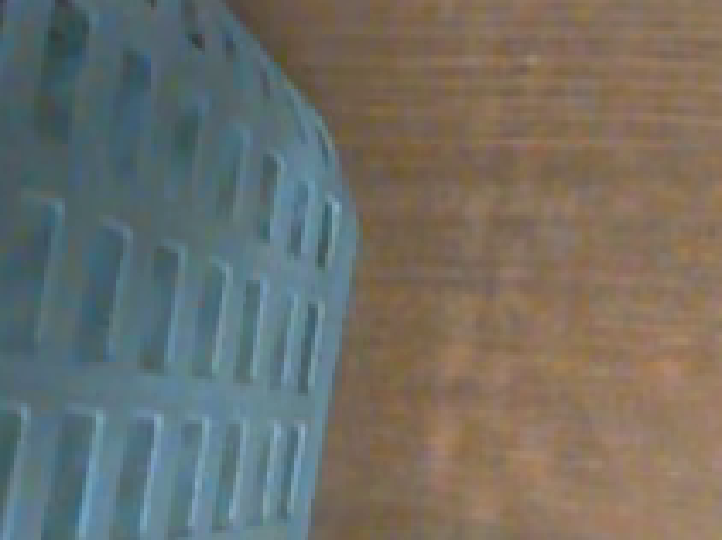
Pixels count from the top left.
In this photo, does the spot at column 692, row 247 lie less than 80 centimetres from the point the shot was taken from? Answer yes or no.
Yes.

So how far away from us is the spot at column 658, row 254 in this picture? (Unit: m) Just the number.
0.352

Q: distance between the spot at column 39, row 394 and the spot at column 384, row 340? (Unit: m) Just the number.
0.182

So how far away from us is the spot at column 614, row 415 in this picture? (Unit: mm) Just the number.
348

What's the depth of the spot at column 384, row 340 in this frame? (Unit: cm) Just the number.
38.4

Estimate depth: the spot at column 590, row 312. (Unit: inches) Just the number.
14.1

